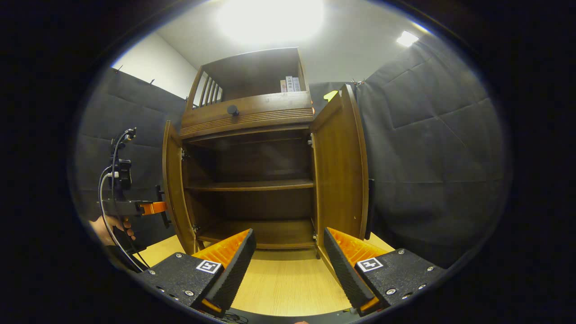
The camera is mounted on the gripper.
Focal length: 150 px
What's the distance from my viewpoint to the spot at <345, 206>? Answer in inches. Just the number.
8.9
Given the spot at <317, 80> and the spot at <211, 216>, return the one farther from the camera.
spot at <317, 80>
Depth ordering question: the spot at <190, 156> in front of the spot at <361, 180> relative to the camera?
no
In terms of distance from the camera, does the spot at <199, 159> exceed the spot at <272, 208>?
no
